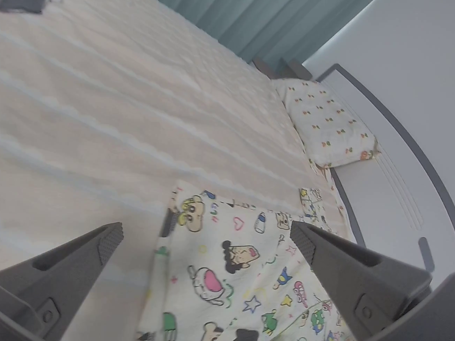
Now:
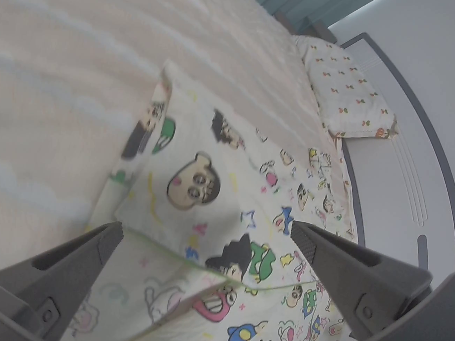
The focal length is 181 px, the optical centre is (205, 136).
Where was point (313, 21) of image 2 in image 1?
[288, 60]
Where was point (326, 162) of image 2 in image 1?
[316, 198]
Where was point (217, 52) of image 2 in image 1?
[212, 128]
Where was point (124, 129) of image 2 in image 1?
[161, 215]
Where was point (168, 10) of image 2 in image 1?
[169, 98]
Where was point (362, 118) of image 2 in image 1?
[344, 146]
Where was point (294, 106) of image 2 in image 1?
[281, 154]
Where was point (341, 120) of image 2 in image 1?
[325, 153]
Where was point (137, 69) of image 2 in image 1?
[159, 164]
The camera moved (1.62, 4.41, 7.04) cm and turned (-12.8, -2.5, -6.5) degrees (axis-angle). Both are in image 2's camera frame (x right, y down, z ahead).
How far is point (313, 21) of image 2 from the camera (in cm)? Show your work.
Same point in image 1: (288, 60)
Lens distortion: too large to triangulate
Depth: about 116.2 cm
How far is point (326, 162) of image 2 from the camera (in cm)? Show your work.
Same point in image 1: (316, 198)
Lens distortion: too large to triangulate
Depth: about 42.9 cm
